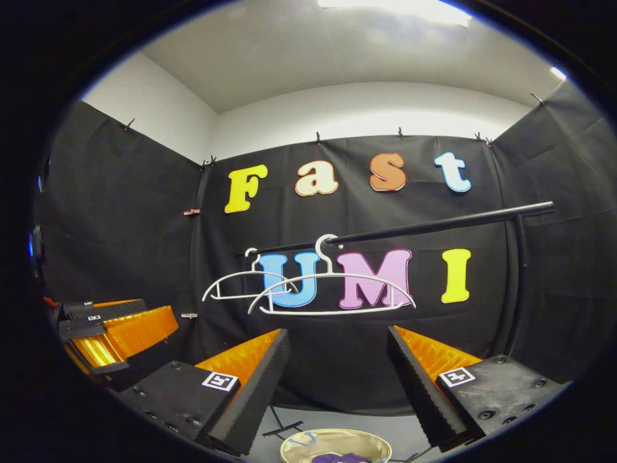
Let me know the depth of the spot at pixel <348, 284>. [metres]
approx. 0.830m
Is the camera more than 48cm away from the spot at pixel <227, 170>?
yes
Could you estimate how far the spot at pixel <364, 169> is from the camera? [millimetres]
approx. 943mm
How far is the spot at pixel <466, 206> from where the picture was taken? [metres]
approx. 0.756m
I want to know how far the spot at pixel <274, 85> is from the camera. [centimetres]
approx. 139.0cm
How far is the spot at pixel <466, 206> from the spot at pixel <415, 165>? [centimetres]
approx. 34.0cm
